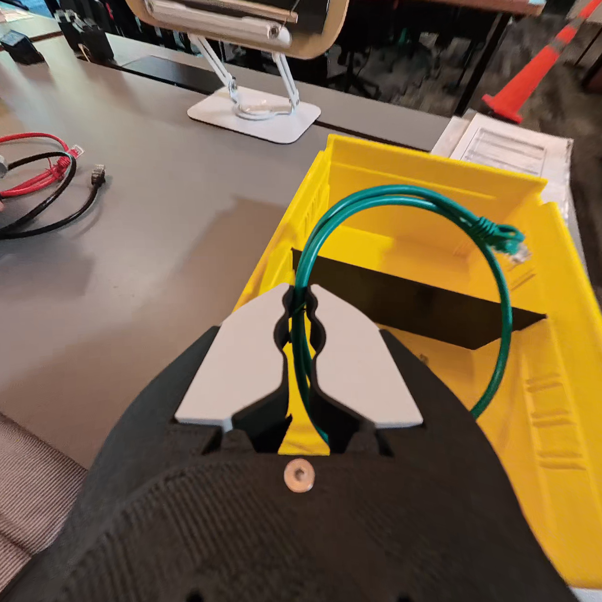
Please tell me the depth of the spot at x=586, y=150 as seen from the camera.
It's roughly 199.5 cm from the lens.
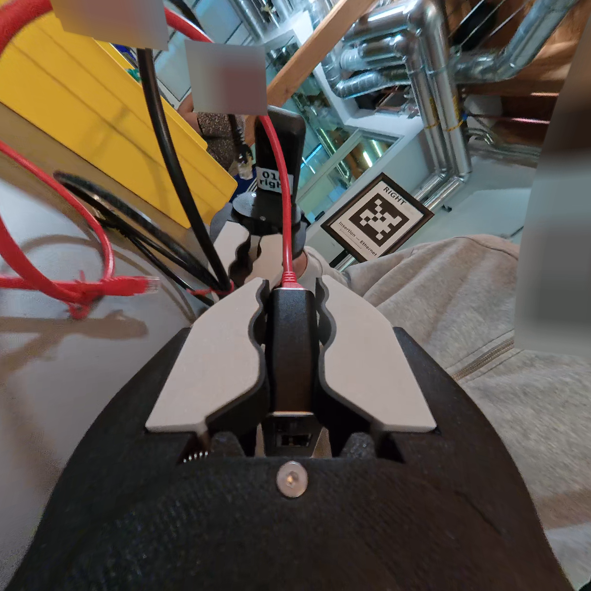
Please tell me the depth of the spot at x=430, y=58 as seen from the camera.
It's roughly 209.5 cm from the lens.
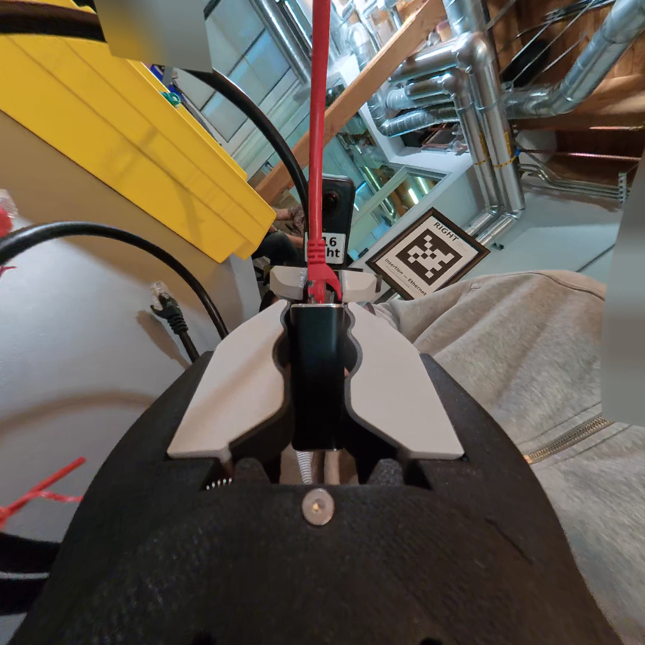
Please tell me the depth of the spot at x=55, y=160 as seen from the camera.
It's roughly 23.1 cm from the lens.
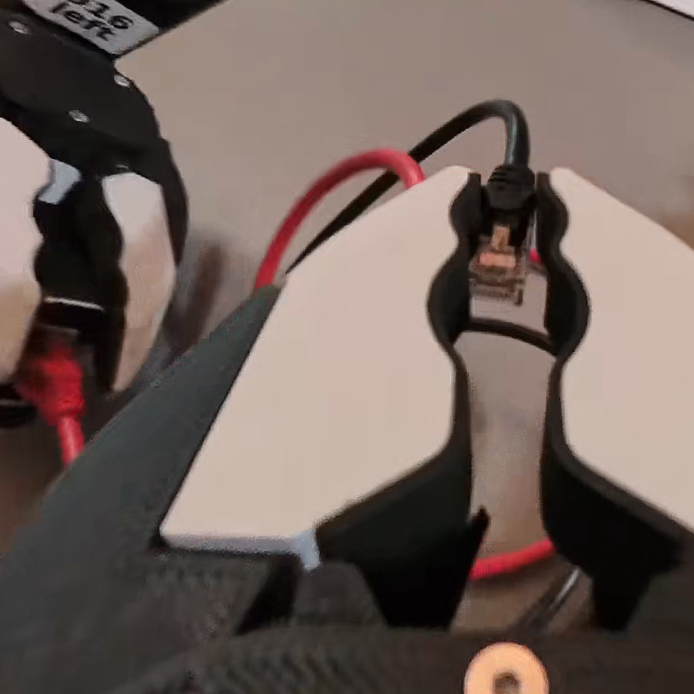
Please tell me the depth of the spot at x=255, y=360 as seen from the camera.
It's roughly 9.0 cm from the lens.
